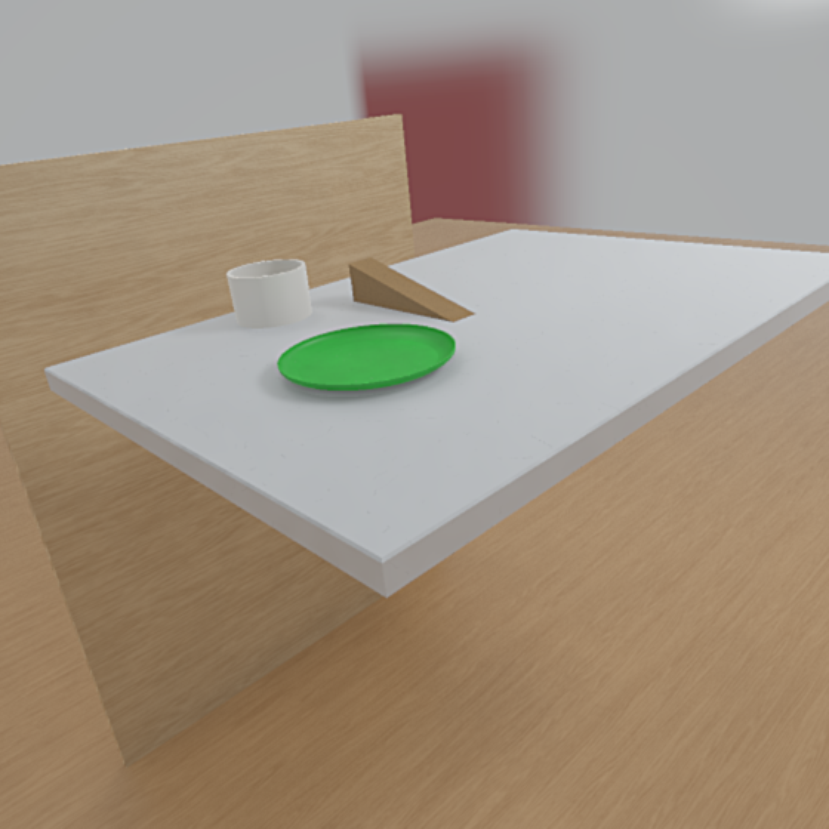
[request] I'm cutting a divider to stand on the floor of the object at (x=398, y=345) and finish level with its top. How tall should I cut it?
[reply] 1.3 centimetres
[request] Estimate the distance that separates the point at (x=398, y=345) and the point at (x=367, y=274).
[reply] 19.8 centimetres
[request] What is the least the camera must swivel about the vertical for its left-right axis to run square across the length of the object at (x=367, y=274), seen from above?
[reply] 41 deg
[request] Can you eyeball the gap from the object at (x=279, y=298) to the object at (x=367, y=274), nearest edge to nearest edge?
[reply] 6.0 centimetres
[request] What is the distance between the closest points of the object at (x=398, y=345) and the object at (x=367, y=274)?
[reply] 6.4 centimetres
